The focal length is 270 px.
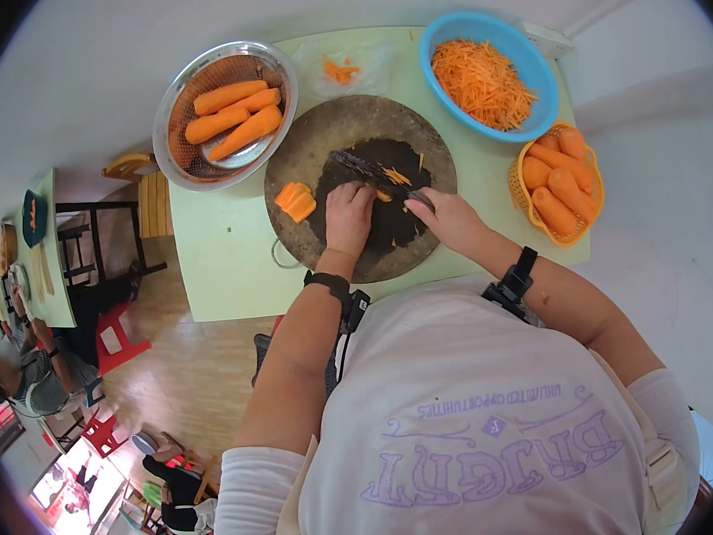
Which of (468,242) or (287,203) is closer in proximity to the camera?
(468,242)

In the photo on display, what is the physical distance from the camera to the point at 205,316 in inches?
21.42

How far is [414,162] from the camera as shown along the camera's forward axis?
45.0 centimetres

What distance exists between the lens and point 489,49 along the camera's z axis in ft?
1.278

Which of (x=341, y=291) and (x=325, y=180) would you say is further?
(x=325, y=180)

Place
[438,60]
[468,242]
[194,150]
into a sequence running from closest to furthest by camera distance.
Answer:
[468,242]
[438,60]
[194,150]

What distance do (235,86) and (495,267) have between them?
55.4 centimetres

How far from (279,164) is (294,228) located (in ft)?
0.387

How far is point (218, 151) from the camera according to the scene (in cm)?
45.8

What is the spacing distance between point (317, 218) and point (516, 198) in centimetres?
39.4

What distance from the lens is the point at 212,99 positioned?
41.3 cm

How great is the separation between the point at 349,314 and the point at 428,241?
19.3cm

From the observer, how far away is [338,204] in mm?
415

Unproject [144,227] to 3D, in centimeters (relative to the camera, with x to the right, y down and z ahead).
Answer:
(-94.2, -16.6, 93.4)

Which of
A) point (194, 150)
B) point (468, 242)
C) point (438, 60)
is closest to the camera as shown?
point (468, 242)

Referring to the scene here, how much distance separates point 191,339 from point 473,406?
4.900 feet

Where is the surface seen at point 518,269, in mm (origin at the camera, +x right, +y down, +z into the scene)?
(203, 4, 301)

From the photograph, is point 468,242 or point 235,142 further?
point 235,142

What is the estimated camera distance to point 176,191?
48.7 cm

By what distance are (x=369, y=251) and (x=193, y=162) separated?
15.42 inches

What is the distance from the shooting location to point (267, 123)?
1.418 ft

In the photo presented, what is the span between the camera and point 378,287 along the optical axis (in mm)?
504

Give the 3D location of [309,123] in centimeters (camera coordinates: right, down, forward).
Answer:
(-8.5, -25.6, 43.5)
